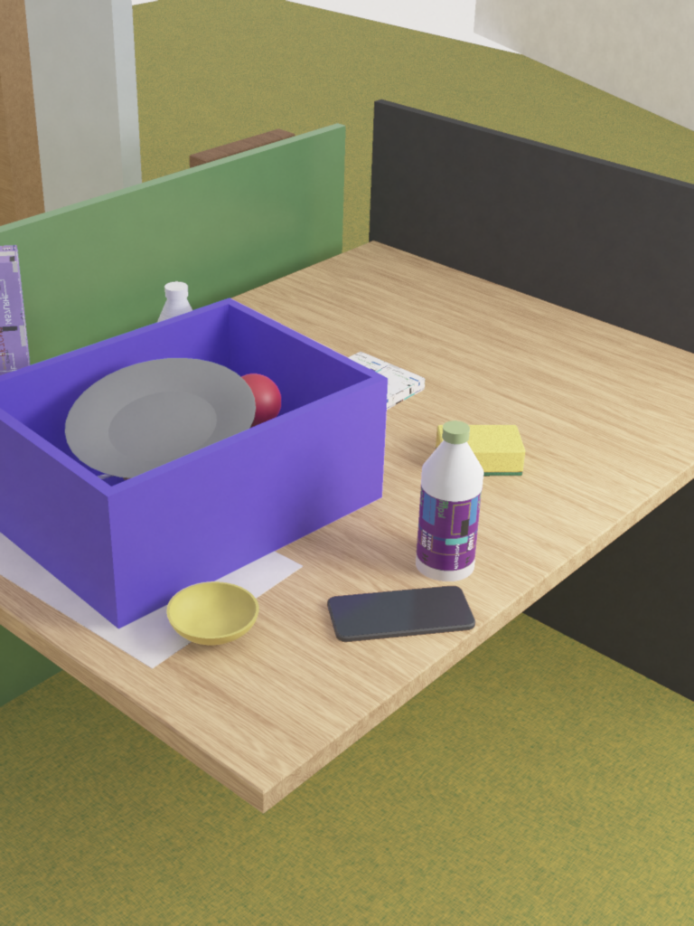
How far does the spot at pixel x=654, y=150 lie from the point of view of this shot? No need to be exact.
16 feet
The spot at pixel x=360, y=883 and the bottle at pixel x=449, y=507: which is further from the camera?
the spot at pixel x=360, y=883
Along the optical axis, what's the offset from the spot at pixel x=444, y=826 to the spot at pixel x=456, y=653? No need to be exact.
-2 feet
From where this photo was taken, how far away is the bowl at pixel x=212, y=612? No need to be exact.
5 feet
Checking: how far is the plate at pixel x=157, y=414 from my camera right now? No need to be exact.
5 feet
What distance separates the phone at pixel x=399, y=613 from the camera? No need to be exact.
5 feet
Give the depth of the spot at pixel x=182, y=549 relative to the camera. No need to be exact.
5 feet
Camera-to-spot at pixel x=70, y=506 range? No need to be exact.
5 feet
